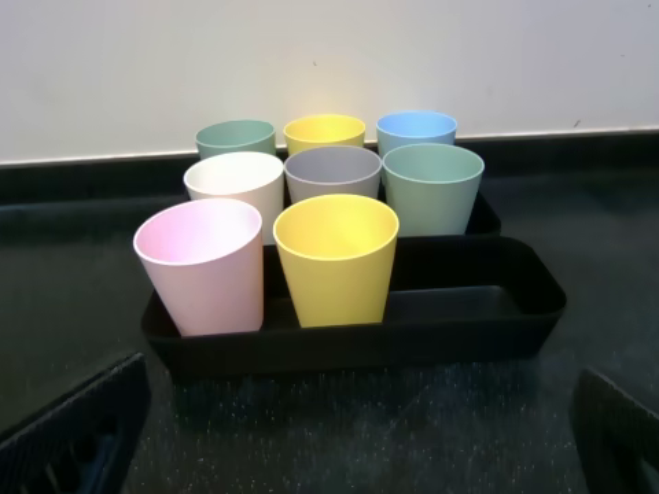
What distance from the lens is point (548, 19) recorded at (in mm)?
429

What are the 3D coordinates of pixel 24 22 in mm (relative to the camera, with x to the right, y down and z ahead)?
(-294, -216, 430)

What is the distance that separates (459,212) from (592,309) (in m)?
0.12

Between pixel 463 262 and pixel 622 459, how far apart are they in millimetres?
260

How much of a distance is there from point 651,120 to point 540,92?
0.458 feet

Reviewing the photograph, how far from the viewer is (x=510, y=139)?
1.586ft

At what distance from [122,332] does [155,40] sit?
11.50 inches

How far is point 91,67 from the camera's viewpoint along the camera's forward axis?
0.45 metres

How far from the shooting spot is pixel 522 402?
0.26 meters

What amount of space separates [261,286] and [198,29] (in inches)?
11.55

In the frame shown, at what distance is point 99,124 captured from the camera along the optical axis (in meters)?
0.48

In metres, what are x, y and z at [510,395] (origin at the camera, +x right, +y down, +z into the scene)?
(0.109, 0.090, 0.265)

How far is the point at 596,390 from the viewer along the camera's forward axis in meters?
0.09

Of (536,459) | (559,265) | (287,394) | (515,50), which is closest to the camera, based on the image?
(536,459)

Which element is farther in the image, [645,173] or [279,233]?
[645,173]

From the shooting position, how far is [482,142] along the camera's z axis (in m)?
0.48

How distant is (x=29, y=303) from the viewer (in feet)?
1.19

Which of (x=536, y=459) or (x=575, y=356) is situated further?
(x=575, y=356)

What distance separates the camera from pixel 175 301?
0.26 m

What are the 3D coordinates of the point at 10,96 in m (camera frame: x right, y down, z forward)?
(-0.332, -0.157, 0.465)

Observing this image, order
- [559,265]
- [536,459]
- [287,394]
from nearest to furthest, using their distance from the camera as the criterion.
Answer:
[536,459], [287,394], [559,265]

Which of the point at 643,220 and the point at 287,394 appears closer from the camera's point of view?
the point at 287,394

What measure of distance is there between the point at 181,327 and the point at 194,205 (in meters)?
0.08
